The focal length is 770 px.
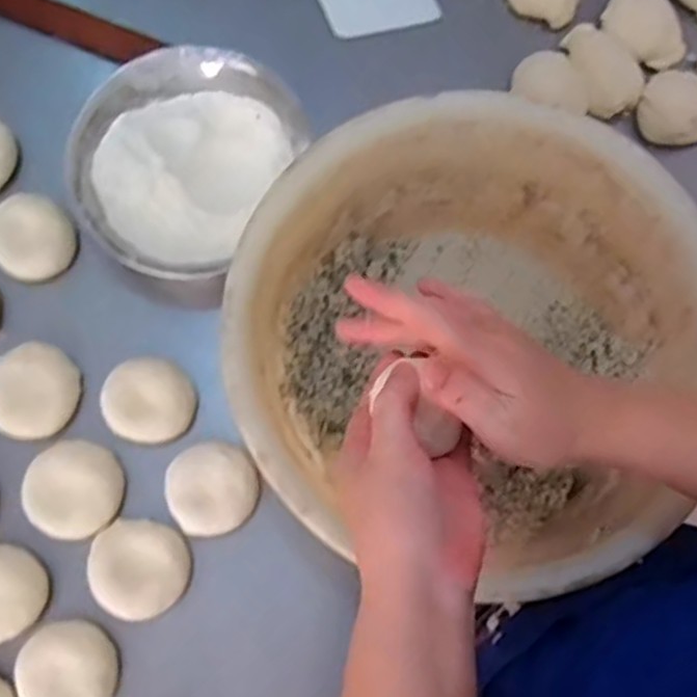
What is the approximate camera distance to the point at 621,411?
39.7 centimetres

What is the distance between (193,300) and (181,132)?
13.8cm

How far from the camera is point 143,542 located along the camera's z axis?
0.561 metres

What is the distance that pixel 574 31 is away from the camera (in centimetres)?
67.8

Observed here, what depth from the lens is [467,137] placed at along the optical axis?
55.4 cm

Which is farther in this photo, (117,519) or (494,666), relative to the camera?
(117,519)

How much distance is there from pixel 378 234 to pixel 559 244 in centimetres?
14.6

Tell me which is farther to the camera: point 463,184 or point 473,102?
point 463,184

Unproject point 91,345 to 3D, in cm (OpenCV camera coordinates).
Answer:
(-20.9, -0.3, 62.5)

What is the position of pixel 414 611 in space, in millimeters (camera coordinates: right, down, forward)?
(30, 119, 346)

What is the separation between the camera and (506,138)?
0.554 meters

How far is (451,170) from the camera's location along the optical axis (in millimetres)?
591

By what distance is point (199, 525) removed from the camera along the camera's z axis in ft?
1.840

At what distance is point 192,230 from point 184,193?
33mm

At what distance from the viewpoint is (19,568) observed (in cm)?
55.2

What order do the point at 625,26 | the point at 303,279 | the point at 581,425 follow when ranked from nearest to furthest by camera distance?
the point at 581,425 < the point at 303,279 < the point at 625,26

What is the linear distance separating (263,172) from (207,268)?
0.318 ft

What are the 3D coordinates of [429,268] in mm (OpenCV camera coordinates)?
(66, -66, 631)

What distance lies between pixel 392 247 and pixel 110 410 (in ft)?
0.840

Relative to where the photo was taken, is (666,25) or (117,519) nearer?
(117,519)

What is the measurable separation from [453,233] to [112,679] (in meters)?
0.428

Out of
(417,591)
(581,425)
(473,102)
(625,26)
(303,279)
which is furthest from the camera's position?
(625,26)

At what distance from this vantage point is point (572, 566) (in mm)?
468
